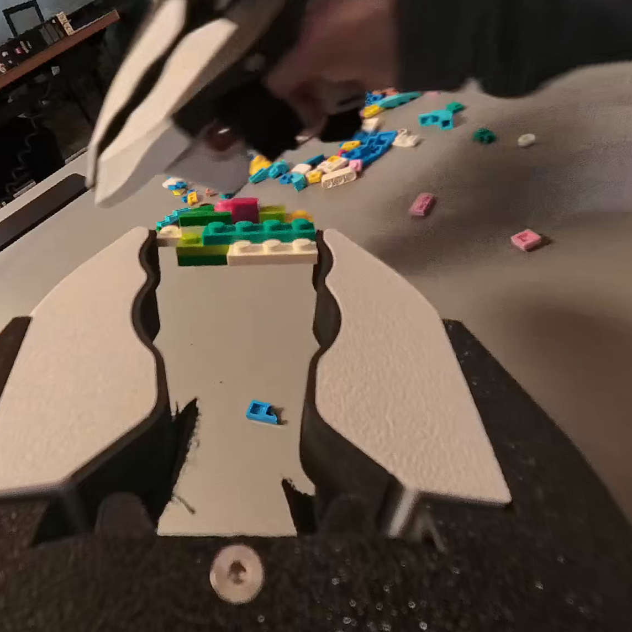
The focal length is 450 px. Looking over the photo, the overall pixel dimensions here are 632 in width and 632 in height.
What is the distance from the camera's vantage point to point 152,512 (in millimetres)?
177

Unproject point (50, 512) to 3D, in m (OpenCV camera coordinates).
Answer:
(-0.036, 0.027, 0.058)

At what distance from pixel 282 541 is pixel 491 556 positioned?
27mm

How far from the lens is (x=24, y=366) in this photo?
7.3cm

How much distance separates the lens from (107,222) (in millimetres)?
394

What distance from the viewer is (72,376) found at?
73mm

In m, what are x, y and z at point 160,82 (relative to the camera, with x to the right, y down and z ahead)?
(-0.064, -0.095, 0.163)

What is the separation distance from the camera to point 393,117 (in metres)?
0.35

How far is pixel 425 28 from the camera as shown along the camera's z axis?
0.18 meters

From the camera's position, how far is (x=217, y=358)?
0.740 feet

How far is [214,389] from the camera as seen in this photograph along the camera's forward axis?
0.21 metres

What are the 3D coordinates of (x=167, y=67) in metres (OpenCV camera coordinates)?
(-0.061, -0.101, 0.163)

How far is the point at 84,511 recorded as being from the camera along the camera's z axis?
6.3 cm
